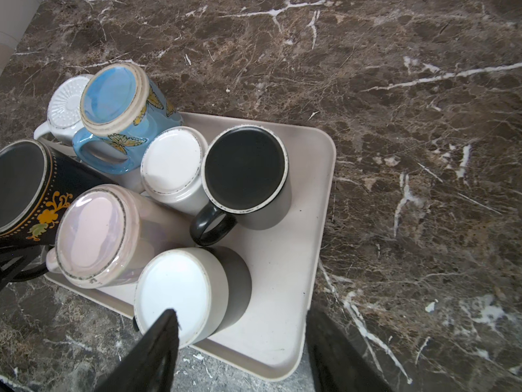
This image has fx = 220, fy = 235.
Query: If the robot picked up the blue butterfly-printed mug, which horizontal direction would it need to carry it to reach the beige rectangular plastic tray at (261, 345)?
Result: right
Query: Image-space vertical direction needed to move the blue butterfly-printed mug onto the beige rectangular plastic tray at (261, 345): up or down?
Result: down
